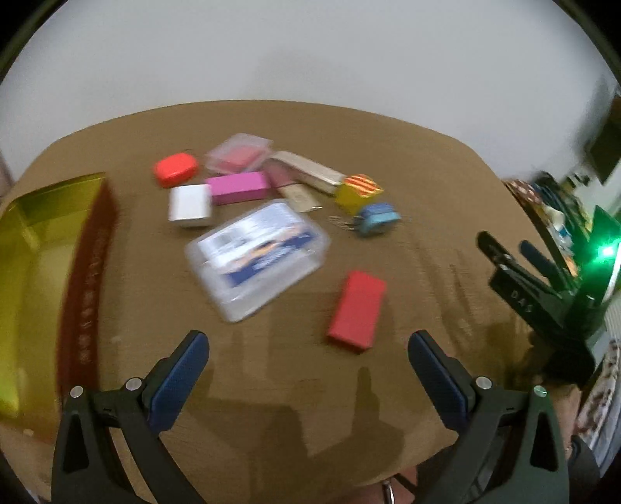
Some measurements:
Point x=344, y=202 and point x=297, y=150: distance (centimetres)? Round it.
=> Best guess: 12 cm.
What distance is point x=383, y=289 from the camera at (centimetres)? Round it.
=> 19 cm from the camera.
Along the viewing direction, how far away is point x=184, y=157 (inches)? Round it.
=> It's about 9 in away.
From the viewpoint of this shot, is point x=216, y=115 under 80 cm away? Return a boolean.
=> true
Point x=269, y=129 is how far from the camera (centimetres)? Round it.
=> 33 cm, roughly.
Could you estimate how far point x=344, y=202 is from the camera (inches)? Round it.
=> 9 in from the camera.
